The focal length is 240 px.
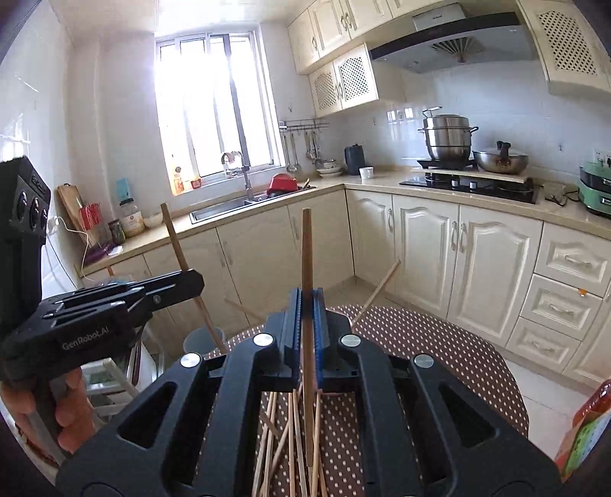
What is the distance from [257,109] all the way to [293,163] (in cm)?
58.4

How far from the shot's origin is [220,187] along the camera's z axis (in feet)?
5.468

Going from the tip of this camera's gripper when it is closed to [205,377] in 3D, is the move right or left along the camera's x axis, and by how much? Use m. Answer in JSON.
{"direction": "left", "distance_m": 0.034}

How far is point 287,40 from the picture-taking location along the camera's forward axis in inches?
62.91

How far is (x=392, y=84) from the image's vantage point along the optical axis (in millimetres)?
1333

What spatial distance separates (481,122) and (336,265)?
1.398m

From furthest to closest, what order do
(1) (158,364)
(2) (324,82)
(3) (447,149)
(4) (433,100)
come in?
(2) (324,82)
(4) (433,100)
(3) (447,149)
(1) (158,364)

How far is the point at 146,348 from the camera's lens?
31.83 inches

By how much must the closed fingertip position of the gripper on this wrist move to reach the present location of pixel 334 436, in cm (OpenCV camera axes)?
(3.6, 22.4, 9.3)

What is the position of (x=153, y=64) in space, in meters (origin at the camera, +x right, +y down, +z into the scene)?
(-1.158, -1.303, 1.125)

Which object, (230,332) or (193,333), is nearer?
(193,333)

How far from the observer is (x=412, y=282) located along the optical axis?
127.8cm

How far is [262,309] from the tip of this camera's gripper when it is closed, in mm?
1390

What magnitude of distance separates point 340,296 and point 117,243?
1.551 meters

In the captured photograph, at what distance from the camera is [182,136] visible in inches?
59.59

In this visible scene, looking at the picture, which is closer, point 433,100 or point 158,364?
point 158,364

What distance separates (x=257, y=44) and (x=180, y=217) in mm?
1661

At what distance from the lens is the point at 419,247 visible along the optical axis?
3.796 ft

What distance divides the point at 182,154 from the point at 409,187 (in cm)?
158.5

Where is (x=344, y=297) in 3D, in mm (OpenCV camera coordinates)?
(269, 432, 1629)

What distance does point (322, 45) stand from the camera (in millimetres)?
1348

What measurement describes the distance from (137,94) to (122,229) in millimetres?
985

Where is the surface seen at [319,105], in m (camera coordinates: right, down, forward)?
(0.118, -1.157, 1.851)

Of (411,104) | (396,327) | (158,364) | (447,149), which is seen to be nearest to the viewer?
(396,327)

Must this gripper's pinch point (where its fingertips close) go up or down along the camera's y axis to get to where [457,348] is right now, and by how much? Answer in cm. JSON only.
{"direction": "down", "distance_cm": 15.2}

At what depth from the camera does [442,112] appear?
4.009ft

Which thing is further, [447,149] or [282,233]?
[282,233]
